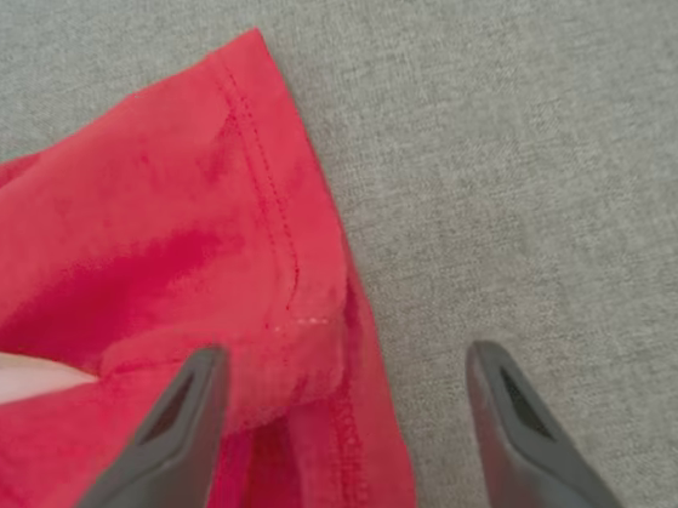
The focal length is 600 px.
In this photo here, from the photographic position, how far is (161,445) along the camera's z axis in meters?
0.08

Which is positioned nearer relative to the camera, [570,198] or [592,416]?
[592,416]

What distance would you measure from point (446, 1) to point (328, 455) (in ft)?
0.42

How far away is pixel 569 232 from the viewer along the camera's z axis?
14.2 cm

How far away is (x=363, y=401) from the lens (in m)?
0.14

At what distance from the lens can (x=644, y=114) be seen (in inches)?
5.91

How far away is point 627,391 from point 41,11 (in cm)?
21.7

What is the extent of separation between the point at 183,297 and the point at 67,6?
12.0cm

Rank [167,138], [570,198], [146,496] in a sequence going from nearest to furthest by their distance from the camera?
[146,496] < [570,198] < [167,138]

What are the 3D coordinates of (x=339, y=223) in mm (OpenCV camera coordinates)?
(0, -7, 155)

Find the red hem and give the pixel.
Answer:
(271, 228)

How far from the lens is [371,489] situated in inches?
4.99

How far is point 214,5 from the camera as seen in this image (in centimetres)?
19.9

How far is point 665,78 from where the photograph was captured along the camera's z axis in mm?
153

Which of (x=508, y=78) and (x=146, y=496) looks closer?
(x=146, y=496)

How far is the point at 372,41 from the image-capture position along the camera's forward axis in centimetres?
17.8

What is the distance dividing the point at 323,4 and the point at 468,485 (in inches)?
5.59

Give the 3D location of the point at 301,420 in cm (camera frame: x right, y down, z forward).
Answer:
(-0.9, 3.8, 13.4)
